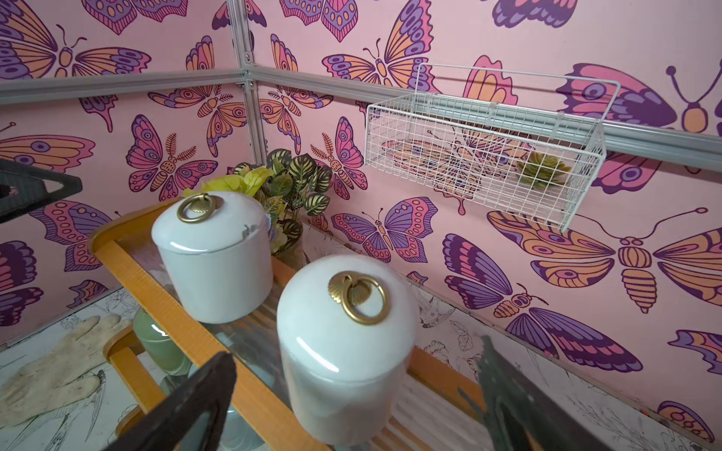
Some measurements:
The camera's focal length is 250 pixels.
**Let me check the distance from the white canister at (343, 351) to the point at (452, 129). I need it in inches.**
18.4 inches.

**In this image, is the point at (589, 296) over 31 inches away from the camera?**
No.

**Any idea how far the point at (58, 74) is from the point at (449, 234) (inches)?**
32.1 inches.

**is the camera less than 8 inches away from the white canister at (343, 351)**
Yes.

**Find the depth of the point at (58, 74). I need it in inches.**
18.3 inches.

**Which is the far one, the point at (604, 310) or the point at (386, 338)?**
The point at (604, 310).

**Measure how far the point at (604, 310) and the point at (616, 226) are from each other. I need it in inches.**
5.8 inches.

